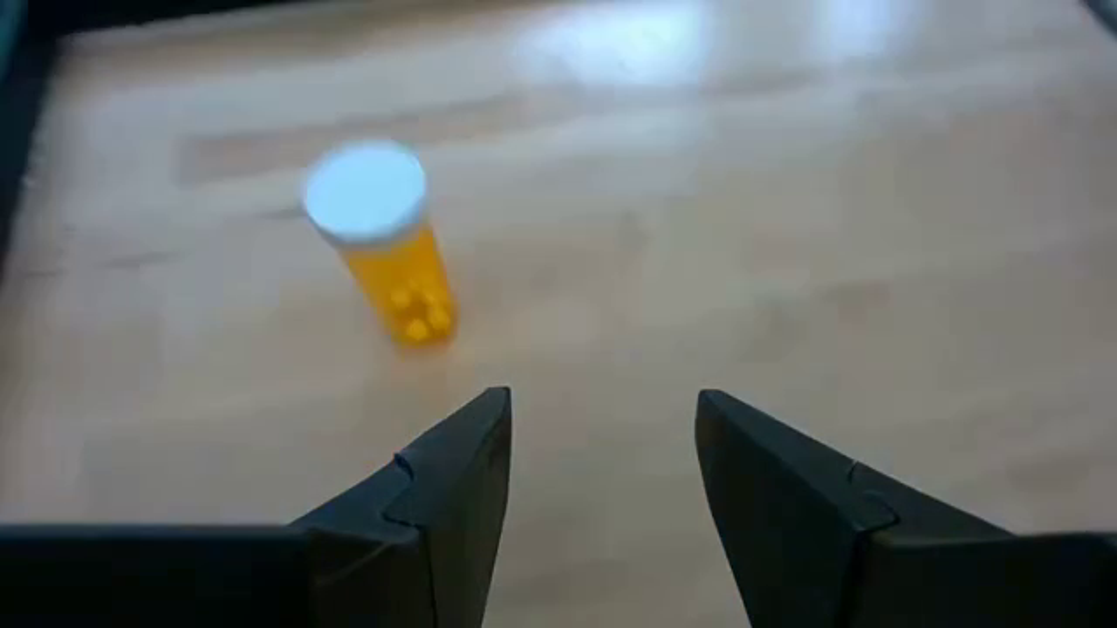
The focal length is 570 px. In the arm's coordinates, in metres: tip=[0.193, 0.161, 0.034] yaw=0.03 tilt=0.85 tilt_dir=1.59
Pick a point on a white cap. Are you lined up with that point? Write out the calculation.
White cap: pixel (367, 182)
Spot straight below the gripper: (596, 485)
Offset right in the picture ≈ -0.054 m
Offset up in the picture ≈ 0.054 m
Picture right, in the arm's axes = (cos(yaw), sin(yaw)) = (cos(0.03), sin(0.03)) = (1.000, 0.030)
Picture up, in the arm's axes = (-sin(yaw), cos(yaw)) = (-0.030, 1.000)
Move = offset right · picture right + offset up · picture up = -0.054 · (1.000, 0.030) + 0.054 · (-0.030, 1.000) = (-0.056, 0.052) m
Goal = tip + move = (0.193, 0.161) + (-0.056, 0.052) = (0.137, 0.213) m
Length of the move = √((-0.056)² + 0.052²) = 0.076 m
Lined up (within 0.02 m)? 0.076 ≥ 0.02, so no
